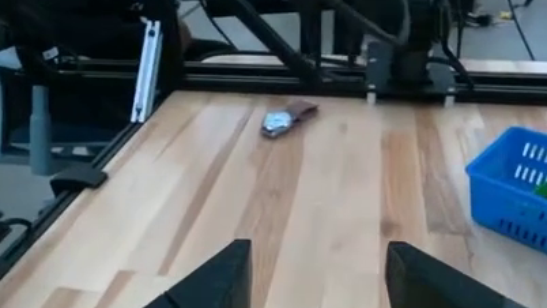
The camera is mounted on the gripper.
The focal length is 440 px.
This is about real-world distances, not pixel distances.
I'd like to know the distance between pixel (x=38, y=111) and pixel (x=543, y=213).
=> Around 116.3 cm, point to point.
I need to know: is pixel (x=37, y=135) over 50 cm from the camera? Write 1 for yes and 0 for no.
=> 1
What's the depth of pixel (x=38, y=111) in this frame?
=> 115.4 cm.
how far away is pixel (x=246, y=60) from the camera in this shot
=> About 76.2 cm from the camera.
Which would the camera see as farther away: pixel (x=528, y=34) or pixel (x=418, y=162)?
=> It would be pixel (x=528, y=34).
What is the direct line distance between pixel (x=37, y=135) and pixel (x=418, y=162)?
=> Somewhere around 106.1 cm.
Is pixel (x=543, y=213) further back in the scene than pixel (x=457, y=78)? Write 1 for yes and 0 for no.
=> 0
